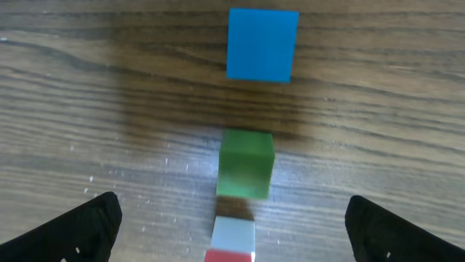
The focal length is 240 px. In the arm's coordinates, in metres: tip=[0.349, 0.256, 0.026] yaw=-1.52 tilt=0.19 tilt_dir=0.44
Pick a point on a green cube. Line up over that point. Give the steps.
Green cube: at (246, 164)
Going straight down, the gripper lands at: (234, 186)
Error right in the image ≈ 0.006 m
Error up in the image ≈ 0.013 m
Image right, in the arm's axes = (cos(yaw), sin(yaw)) = (cos(-1.52), sin(-1.52)) = (0.051, -0.999)
Image up, in the arm's axes = (-sin(yaw), cos(yaw)) = (0.999, 0.051)
Move = error right · image right + error up · image up = 0.006 · (0.051, -0.999) + 0.013 · (0.999, 0.051) = (0.013, -0.005) m
Goal = tip + move = (0.349, 0.256) + (0.013, -0.005) = (0.362, 0.251) m
Distance to move = √(0.013² + (-0.005)²) = 0.014 m
Lined up before moving (within 0.02 m)? 0.014 < 0.02, so yes
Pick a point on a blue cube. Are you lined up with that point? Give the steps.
Blue cube: at (261, 44)
Going straight down, the gripper lands at: (234, 186)
Error right in the image ≈ 0.009 m
Error up in the image ≈ 0.065 m
Image right, in the arm's axes = (cos(yaw), sin(yaw)) = (cos(-1.52), sin(-1.52)) = (0.051, -0.999)
Image up, in the arm's axes = (-sin(yaw), cos(yaw)) = (0.999, 0.051)
Move = error right · image right + error up · image up = 0.009 · (0.051, -0.999) + 0.065 · (0.999, 0.051) = (0.065, -0.006) m
Goal = tip + move = (0.349, 0.256) + (0.065, -0.006) = (0.414, 0.250) m
Distance to move = √(0.065² + (-0.006)²) = 0.065 m
Lined up (within 0.02 m)? 0.065 ≥ 0.02, so no
